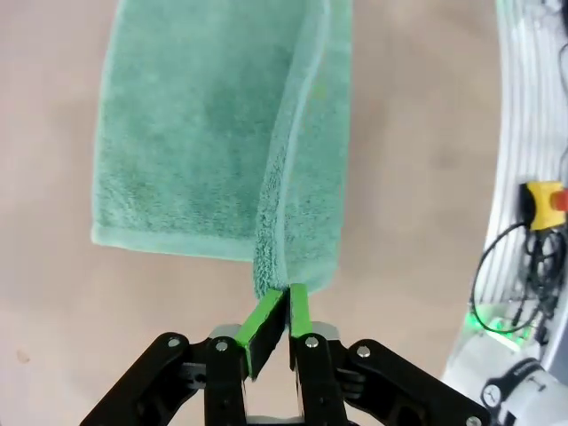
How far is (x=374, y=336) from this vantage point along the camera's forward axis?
11.95 inches

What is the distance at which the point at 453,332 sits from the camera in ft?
1.049

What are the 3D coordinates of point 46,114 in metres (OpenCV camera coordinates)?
(-0.210, -0.092, 0.221)

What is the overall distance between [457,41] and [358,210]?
0.209 metres

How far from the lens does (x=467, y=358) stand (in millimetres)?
463

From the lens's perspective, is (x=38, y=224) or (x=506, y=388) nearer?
(x=38, y=224)

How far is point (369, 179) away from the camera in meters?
0.273

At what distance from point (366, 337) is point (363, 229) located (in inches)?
4.45

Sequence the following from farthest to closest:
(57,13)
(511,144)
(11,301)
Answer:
1. (511,144)
2. (11,301)
3. (57,13)

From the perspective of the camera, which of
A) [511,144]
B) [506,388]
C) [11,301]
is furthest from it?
[511,144]

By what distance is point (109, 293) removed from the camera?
10.12 inches

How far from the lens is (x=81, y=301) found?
254 mm

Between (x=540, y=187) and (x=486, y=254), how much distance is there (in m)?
0.152

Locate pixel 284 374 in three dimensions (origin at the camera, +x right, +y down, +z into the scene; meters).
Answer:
(0.001, 0.155, 0.295)

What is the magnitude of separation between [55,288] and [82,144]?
139 millimetres

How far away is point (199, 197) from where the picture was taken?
0.255 metres

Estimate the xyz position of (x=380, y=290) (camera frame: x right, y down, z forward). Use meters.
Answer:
(0.093, 0.069, 0.294)

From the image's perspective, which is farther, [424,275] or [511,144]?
[511,144]

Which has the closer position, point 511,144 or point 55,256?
point 55,256

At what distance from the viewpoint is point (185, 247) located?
26.0cm

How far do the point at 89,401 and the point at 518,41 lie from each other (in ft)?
2.815

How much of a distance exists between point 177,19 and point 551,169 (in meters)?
0.669

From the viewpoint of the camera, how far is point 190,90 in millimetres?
238
